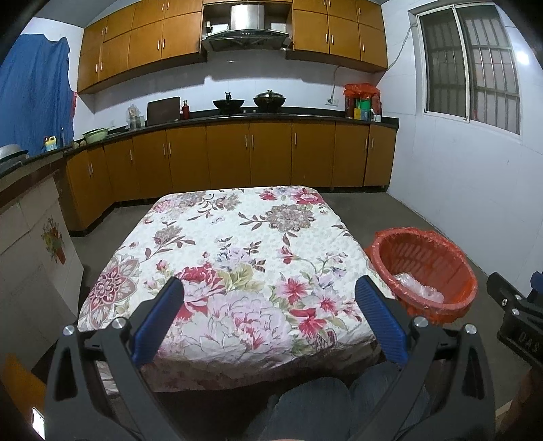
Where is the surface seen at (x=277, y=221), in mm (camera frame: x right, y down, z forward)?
(17, -2, 510)

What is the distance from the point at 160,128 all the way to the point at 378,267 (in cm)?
188.7

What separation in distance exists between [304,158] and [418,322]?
6.173 ft

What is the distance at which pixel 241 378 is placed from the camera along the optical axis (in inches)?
9.55

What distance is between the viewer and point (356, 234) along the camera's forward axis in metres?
1.369

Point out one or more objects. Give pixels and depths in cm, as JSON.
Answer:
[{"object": "table", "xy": [237, 244], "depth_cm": 42.2}]

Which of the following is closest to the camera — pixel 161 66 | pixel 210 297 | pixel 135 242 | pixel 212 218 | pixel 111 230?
pixel 210 297

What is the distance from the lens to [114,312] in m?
0.239

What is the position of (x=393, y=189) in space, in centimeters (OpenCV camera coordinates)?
(134.0, -35.9, 198.3)

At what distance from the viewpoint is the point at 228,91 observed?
1.893 metres

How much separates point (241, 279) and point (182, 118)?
2193 mm

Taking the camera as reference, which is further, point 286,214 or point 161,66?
point 161,66

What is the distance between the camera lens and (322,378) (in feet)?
0.821

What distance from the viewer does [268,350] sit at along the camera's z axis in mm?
227

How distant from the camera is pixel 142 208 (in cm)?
175.6

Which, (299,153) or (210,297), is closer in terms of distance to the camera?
(210,297)

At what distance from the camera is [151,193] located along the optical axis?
1767 millimetres

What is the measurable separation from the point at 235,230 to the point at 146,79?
2.423 metres
